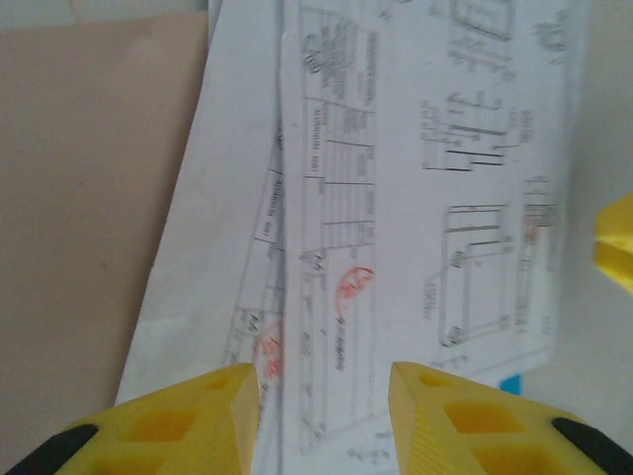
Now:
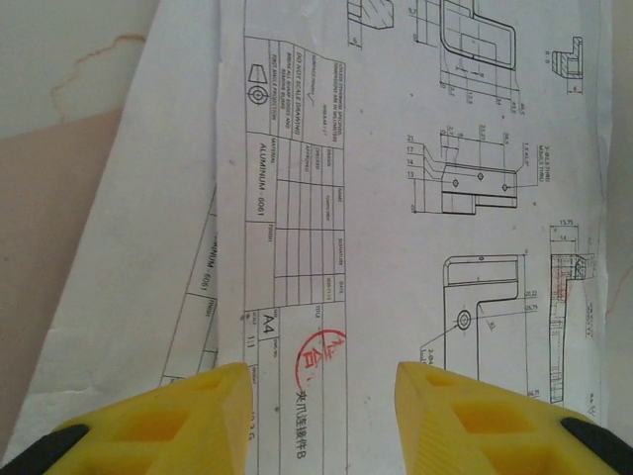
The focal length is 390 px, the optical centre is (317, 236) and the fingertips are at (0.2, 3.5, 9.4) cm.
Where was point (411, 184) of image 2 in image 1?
[424, 144]
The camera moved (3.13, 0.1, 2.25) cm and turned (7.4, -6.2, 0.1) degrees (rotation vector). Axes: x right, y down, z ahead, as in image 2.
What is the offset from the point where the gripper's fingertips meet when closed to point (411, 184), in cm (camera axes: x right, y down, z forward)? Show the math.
Match in image 1: (424, 144)
Lens distortion: small
Corrected for the turn = (424, 144) rotated by (-7.4, 6.2, -0.1) degrees = (468, 193)
Parallax in x = 468 - 411 = 57 px
Pixels from centre = 468 - 317 = 151 px
Depth = (focal length · move right - pixels from centre · move ahead) / parallax = (390 · 3.13 - 151 · 2.25) / 57 = (1220.7 - 339.75) / 57 = 880.95 / 57 = 15.5 cm
Right of the camera = (x - centre x) · depth / focal length = (411 - 317) · 15.5 / 390 = 3.7 cm
Down from the camera = (y - centre y) · depth / focal length = (184 - 236) · 15.5 / 390 = -2.1 cm
From the fingertips = (right, down, depth) - fingertips = (3.7, -2.1, 15.5) - (0.2, 3.5, 9.4) = (3.5, -5.6, 6.1) cm
Would closing now pinch that exact spot? no
